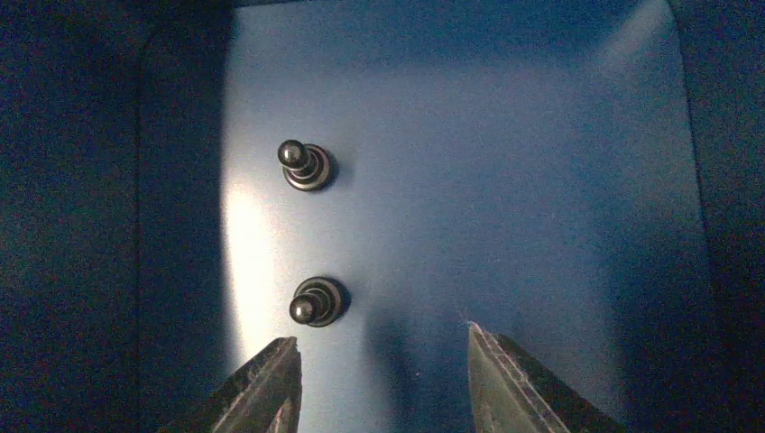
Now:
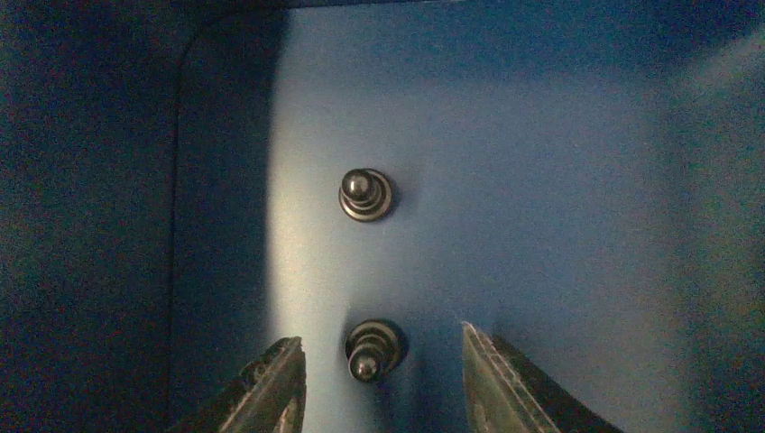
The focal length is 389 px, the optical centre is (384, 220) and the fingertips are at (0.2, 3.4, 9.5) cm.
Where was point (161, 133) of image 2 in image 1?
[125, 134]
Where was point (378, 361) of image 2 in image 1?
[315, 306]
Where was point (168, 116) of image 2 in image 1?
[129, 114]
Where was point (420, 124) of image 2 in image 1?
[355, 104]
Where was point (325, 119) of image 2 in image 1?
[270, 104]
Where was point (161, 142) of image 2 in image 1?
[124, 145]
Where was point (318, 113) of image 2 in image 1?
[264, 99]
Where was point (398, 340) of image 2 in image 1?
[340, 295]
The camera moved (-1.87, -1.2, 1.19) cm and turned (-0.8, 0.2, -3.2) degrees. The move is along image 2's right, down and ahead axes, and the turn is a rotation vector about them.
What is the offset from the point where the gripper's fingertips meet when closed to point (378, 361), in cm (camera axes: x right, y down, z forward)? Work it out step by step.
In image 1: (315, 306)
Lens distortion: small
With the camera's turn undone = (315, 306) rotated by (0.8, -0.2, 3.2) degrees = (309, 296)
Shift in x = 309 - 378 = -69 px
Pixels from centre = 309 - 384 = -75 px
Depth = (focal length * move right - pixels from centre * move ahead) / shift = (389 * (-1.87) - (-75) * 1.19) / (-69) = (-727.43 - (-89.25)) / (-69) = -638.18 / (-69) = 9.2 cm
Right of the camera = (x - centre x) * depth / focal length = (378 - 384) * 9.2 / 389 = -0.1 cm
Down from the camera = (y - centre y) * depth / focal length = (361 - 220) * 9.2 / 389 = 3.3 cm
Offset = (right, down, depth) - fingertips = (-0.1, 3.3, 9.2) - (0.2, 3.4, 9.5) = (-0.3, -0.1, -0.3) cm
Is that point where the fingertips would close? yes
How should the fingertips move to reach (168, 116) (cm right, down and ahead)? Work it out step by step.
In image 1: (129, 114)
Lens distortion: small
With the camera's turn undone = (129, 114) rotated by (0.8, -0.2, 3.2) degrees = (132, 94)
Shift in x = 132 - 168 = -36 px
Pixels from centre = 132 - 384 = -252 px
Depth = (focal length * move right - pixels from centre * move ahead) / shift = (389 * (-1.87) - (-252) * 1.19) / (-36) = (-727.43 - (-299.88)) / (-36) = -427.55 / (-36) = 11.9 cm
Right of the camera = (x - centre x) * depth / focal length = (168 - 384) * 11.9 / 389 = -6.6 cm
Down from the camera = (y - centre y) * depth / focal length = (116 - 220) * 11.9 / 389 = -3.2 cm
Offset = (right, down, depth) - fingertips = (-6.6, -3.2, 11.9) - (0.2, 3.4, 9.5) = (-6.8, -6.6, 2.4) cm
Is that point where the fingertips would close? no
